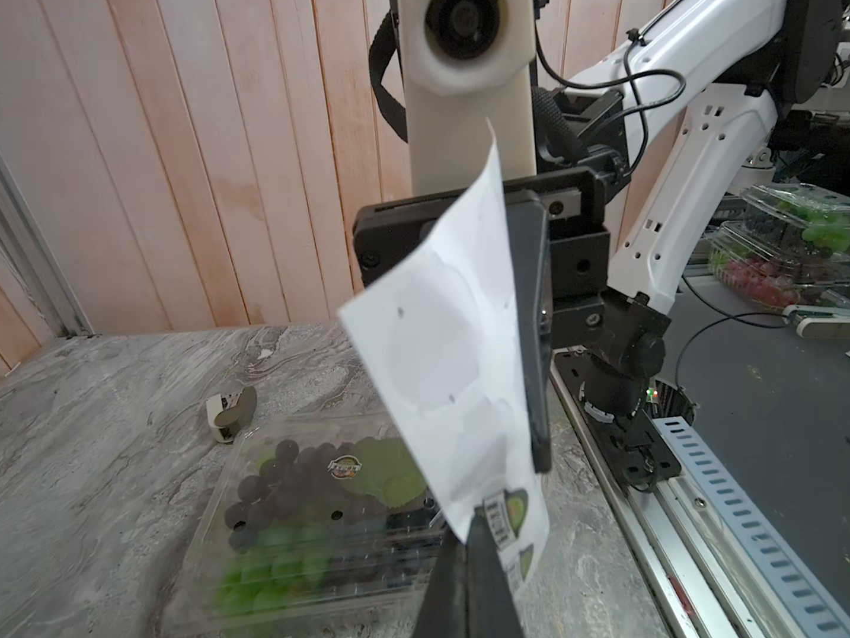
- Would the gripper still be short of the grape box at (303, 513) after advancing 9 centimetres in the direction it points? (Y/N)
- Y
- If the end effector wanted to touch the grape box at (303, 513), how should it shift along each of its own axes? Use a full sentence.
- It's 12 centimetres left, 17 centimetres down and 13 centimetres forward in the gripper's frame.
